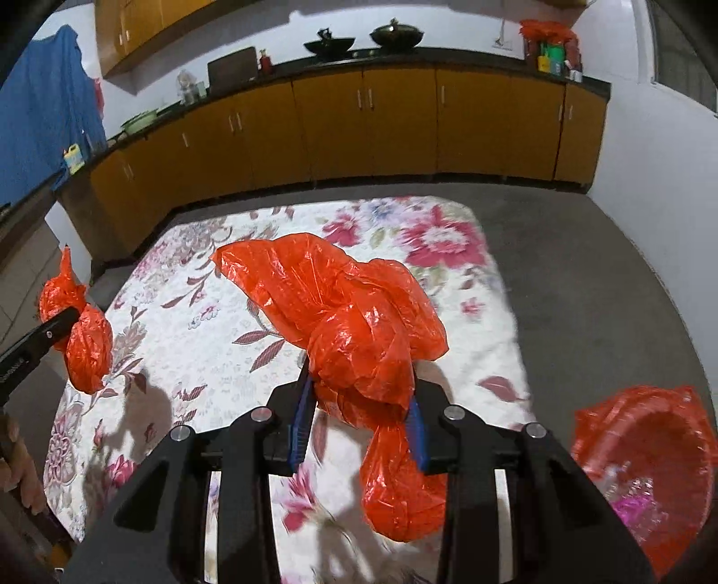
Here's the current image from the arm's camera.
[INFO] pixel x=193, y=408 observed depth: 0.201 metres
[INFO] sensor-to-pixel x=486, y=369 distance: 0.198 metres
[INFO] pixel x=415, y=68 observed depth: 1.050 metres
[INFO] camera range to pixel x=536, y=160: 1.302 metres
